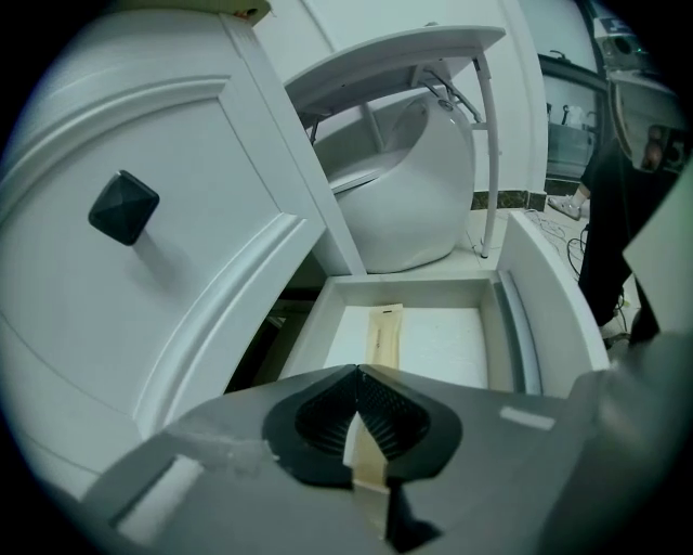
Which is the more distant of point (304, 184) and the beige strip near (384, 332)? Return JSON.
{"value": "beige strip near (384, 332)"}
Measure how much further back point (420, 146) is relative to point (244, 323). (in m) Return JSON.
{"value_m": 0.277}
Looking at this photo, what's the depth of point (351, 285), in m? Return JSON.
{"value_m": 0.242}
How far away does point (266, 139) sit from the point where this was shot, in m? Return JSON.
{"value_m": 0.121}
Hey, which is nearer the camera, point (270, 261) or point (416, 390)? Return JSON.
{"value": "point (416, 390)"}
